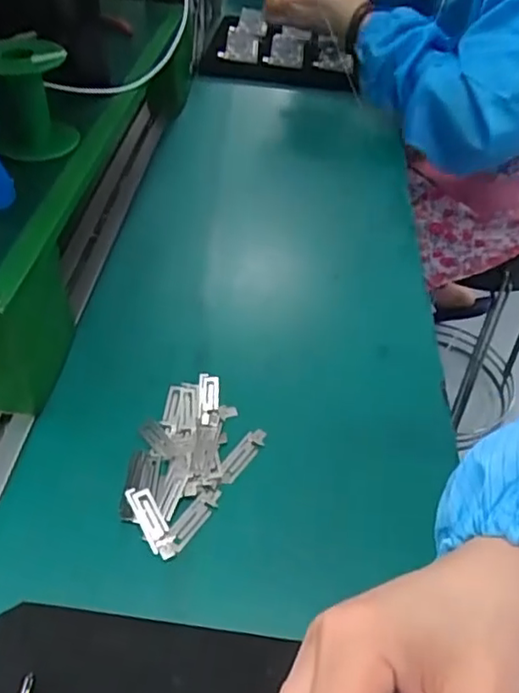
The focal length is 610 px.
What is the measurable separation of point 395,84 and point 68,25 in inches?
15.01

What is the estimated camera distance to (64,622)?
0.324m

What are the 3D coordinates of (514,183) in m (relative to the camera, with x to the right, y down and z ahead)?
(0.349, -0.223, 0.841)

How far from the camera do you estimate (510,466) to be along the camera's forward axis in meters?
0.252

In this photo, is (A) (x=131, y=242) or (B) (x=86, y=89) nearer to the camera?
(B) (x=86, y=89)

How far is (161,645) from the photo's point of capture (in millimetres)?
320

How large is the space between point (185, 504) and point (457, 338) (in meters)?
1.219

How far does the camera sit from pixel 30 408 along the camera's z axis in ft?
1.398

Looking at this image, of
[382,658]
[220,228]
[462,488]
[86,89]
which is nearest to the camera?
[382,658]

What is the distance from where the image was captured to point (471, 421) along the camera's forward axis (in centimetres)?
149.0

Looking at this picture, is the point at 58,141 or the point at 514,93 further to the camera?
the point at 514,93

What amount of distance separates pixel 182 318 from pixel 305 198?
234mm

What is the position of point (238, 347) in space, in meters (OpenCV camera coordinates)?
(-0.030, 0.002, 0.892)

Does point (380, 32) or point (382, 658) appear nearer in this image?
point (382, 658)

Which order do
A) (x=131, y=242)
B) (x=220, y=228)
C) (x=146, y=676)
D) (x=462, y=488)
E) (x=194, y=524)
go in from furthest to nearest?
(x=220, y=228) → (x=131, y=242) → (x=194, y=524) → (x=146, y=676) → (x=462, y=488)

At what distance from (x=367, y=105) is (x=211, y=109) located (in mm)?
208

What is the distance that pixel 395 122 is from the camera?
76.9 cm

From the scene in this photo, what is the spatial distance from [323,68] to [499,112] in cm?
29.6

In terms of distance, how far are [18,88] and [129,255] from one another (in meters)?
0.333

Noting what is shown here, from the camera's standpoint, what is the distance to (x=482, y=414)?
1464 millimetres

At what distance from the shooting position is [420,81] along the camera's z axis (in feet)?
2.320

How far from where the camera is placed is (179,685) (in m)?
0.305

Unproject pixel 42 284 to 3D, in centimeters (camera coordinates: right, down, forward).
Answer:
(-15.0, -4.2, 42.2)
